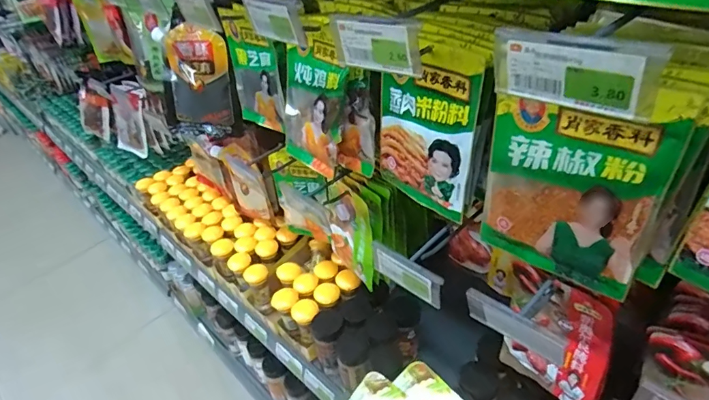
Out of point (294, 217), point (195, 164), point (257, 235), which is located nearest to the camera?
point (294, 217)

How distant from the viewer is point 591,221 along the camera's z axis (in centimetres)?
37.3

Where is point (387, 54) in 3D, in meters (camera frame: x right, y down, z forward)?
(0.028, -0.123, 0.375)

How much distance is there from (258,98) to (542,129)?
428 millimetres

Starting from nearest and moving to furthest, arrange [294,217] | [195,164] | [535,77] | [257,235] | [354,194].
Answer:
1. [535,77]
2. [354,194]
3. [294,217]
4. [257,235]
5. [195,164]

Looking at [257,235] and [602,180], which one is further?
[257,235]

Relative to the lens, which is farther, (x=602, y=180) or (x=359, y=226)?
(x=359, y=226)

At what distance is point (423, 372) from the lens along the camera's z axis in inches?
9.36

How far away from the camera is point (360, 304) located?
2.599 ft

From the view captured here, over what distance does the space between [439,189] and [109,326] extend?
1510mm

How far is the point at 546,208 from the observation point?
0.399 metres

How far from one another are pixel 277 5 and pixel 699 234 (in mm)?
424

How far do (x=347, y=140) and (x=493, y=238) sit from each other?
0.213m

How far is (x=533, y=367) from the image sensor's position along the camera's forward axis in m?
0.558

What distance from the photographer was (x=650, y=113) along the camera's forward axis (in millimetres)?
310

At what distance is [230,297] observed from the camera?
3.105 feet

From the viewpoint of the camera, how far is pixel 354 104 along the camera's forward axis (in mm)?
536

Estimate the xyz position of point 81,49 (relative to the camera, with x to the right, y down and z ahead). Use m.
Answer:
(-0.799, -0.440, 1.287)

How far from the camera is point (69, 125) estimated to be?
4.960 ft

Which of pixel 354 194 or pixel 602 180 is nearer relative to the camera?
pixel 602 180

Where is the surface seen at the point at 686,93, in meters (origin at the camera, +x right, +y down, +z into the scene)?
(0.218, -0.070, 0.292)

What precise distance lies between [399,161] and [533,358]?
29.9 cm

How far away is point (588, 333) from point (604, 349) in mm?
25
